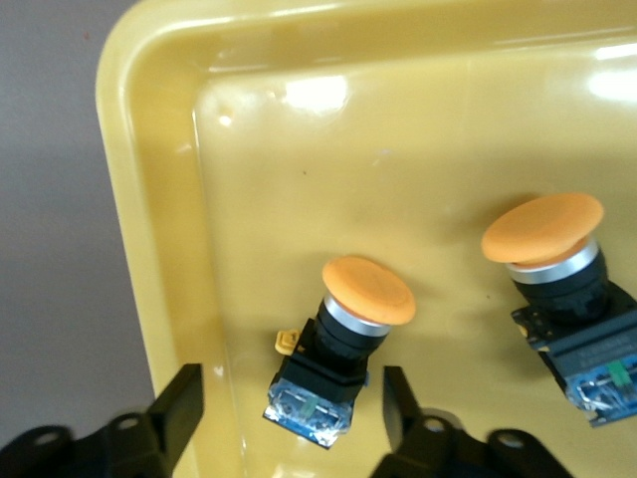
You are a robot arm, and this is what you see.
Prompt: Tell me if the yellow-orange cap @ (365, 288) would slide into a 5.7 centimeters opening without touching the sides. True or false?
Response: true

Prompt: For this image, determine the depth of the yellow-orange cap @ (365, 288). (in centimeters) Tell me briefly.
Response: In camera coordinates, the yellow-orange cap @ (365, 288) has a depth of 14.6 centimeters.

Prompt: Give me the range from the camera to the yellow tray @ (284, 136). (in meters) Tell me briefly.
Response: From the viewpoint of this photo, the yellow tray @ (284, 136) is 0.161 meters away.

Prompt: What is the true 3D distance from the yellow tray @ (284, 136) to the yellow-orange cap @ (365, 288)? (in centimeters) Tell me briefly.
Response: A string stretched from the yellow tray @ (284, 136) to the yellow-orange cap @ (365, 288) would measure 7.1 centimeters.

